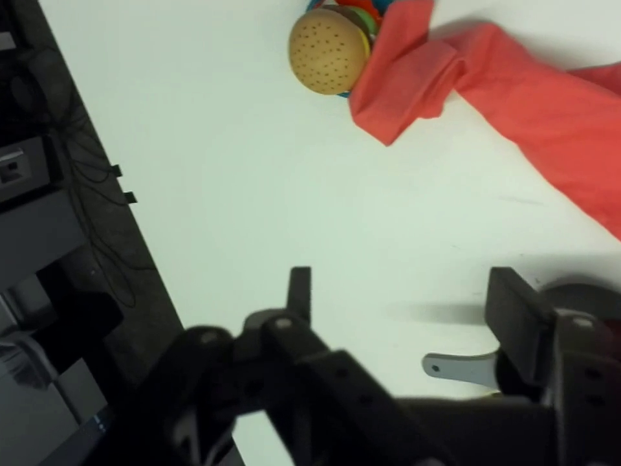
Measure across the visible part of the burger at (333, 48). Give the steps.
Actual size ≈ 6.6 cm
Edge pixels: (289, 35), (367, 58)
Size in pixels = √((367 - 289)² + (58 - 35)²) = 81 px
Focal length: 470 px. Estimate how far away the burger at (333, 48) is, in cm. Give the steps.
Depth = focal length · actual size / size in pixels = 470 · 6.6 / 81 = 38.3 cm
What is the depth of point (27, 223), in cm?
260.4
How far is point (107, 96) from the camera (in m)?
0.628
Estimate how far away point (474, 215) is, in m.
0.441
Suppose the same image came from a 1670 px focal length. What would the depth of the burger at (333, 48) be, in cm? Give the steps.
Depth = focal length · actual size / size in pixels = 1670 · 6.6 / 81 = 136.1 cm
